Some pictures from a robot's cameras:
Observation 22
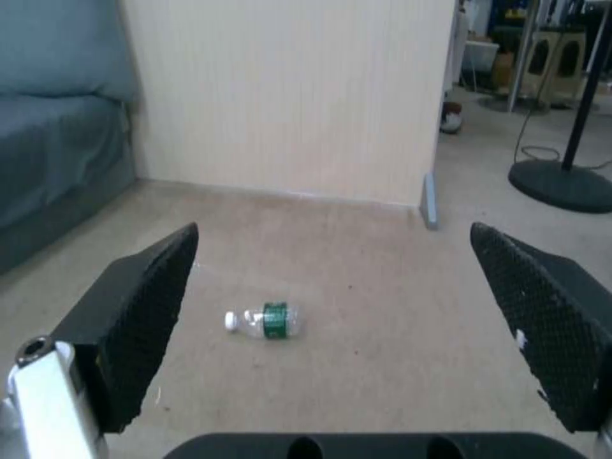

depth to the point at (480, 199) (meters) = 1.32
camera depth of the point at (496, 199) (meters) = 1.32
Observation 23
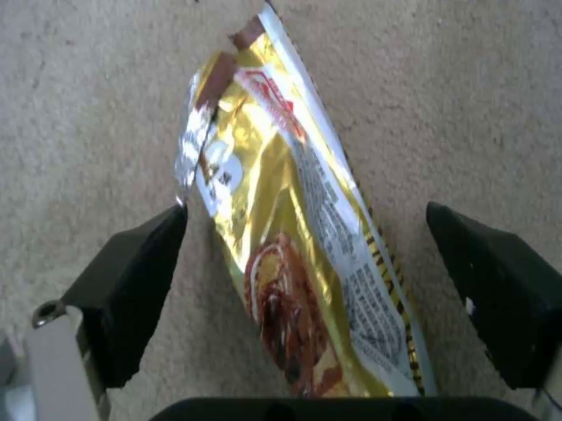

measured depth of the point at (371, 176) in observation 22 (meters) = 1.23
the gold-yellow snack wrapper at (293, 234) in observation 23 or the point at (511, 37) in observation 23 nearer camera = gold-yellow snack wrapper at (293, 234) in observation 23
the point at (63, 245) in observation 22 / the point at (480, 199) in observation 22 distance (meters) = 1.60
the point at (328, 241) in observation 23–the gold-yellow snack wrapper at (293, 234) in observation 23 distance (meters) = 0.02
